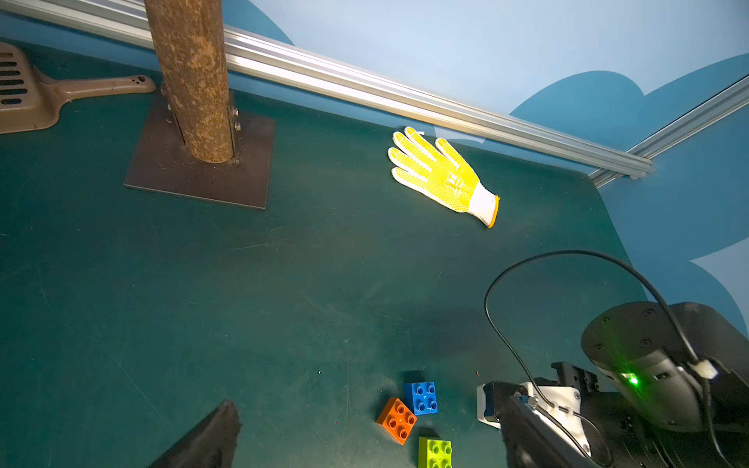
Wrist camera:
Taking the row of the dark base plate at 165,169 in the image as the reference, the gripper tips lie below it.
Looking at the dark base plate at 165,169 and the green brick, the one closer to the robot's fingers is the green brick.
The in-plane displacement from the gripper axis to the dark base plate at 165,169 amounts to 23.8 cm to the left and 2.6 cm up.
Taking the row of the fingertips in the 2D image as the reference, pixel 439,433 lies below it.
